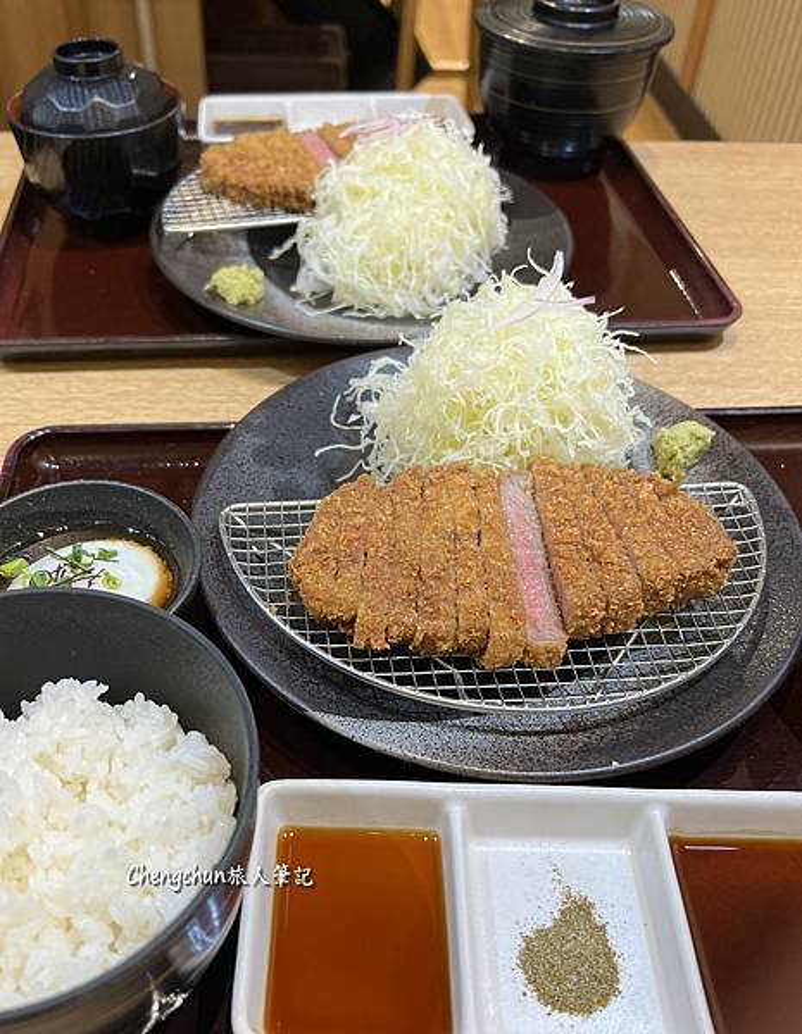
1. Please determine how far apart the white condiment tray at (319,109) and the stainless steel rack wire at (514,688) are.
52cm
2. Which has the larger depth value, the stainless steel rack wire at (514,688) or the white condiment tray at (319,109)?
the white condiment tray
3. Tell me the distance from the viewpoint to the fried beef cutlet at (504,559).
61cm
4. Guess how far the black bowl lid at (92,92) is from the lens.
79cm
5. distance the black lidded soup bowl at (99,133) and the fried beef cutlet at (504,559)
36cm
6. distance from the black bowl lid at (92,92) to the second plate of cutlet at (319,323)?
19cm
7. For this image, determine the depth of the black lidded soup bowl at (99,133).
79cm
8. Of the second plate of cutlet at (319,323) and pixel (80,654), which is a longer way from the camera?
the second plate of cutlet at (319,323)
